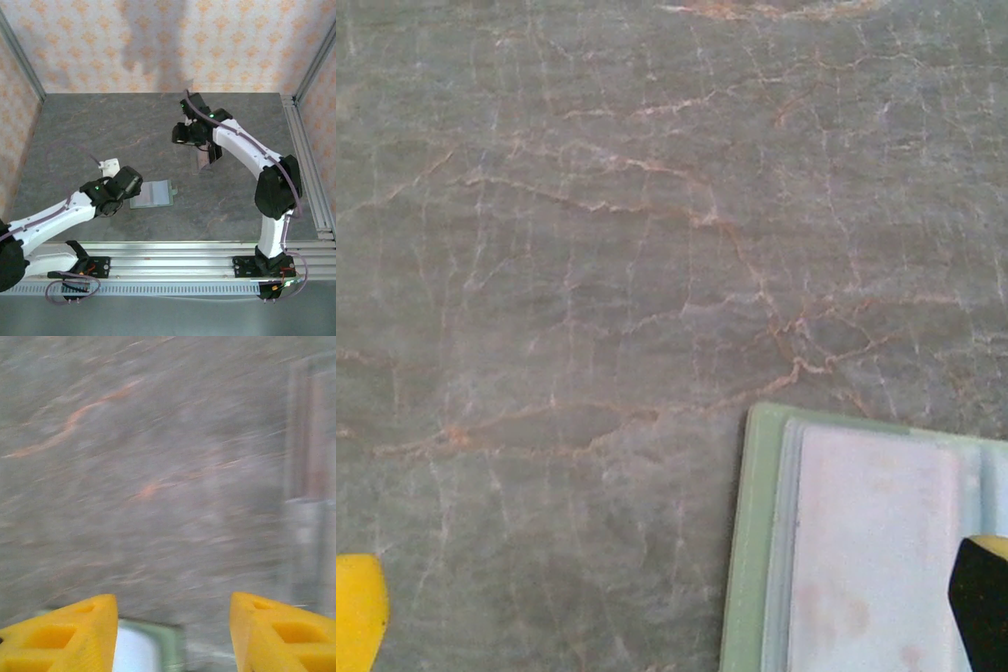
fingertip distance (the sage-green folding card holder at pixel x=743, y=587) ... 105 millimetres.
